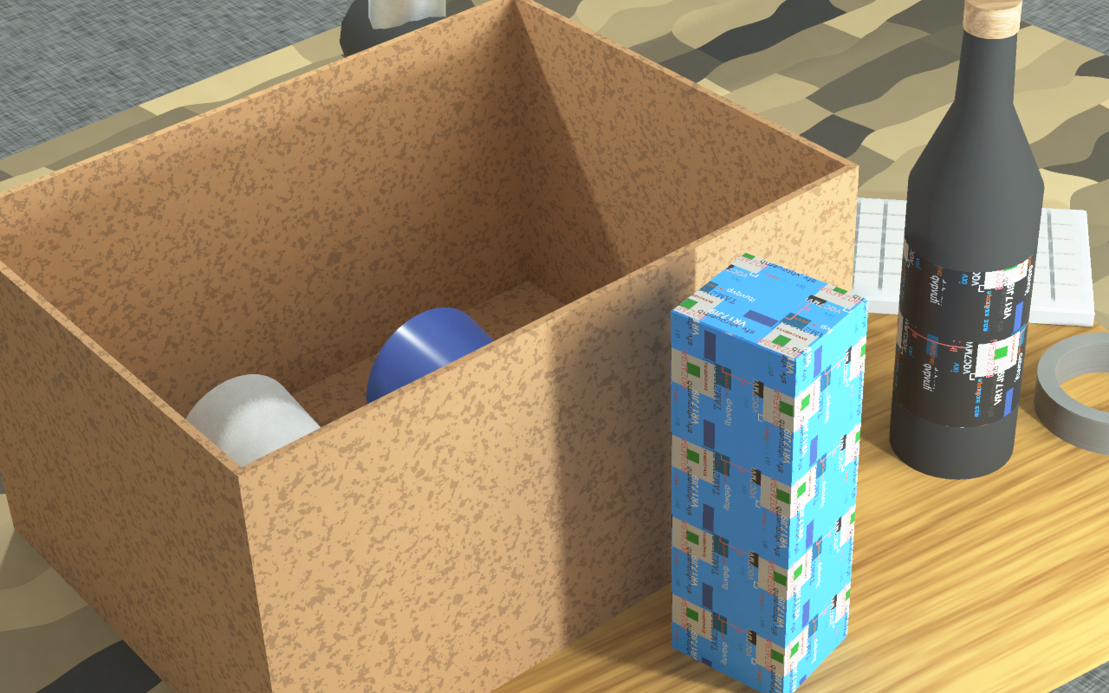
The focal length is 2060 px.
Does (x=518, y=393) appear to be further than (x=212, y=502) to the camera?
Yes

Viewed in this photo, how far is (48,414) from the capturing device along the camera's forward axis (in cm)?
110.2

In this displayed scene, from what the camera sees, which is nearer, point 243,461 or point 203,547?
point 203,547

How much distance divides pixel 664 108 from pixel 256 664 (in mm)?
431

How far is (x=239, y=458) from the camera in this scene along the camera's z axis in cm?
117.6

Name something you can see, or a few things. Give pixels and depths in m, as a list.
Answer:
- box [764, 470]: 1.020 m

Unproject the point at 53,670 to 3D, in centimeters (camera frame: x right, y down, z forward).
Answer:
(-27.7, 18.0, 114.2)

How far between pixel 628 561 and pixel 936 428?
21.7cm

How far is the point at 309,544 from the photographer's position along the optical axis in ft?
3.190

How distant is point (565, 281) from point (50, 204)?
381mm

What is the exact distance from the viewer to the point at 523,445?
3.422ft

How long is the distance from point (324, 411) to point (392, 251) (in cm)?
11.3

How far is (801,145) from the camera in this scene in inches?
45.21

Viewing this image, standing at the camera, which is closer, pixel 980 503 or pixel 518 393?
pixel 518 393

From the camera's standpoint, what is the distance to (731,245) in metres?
1.082

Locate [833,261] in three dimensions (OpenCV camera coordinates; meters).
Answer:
(0.155, -0.047, 1.148)

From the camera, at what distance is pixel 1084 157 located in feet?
5.098

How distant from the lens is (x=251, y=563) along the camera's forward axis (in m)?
0.953
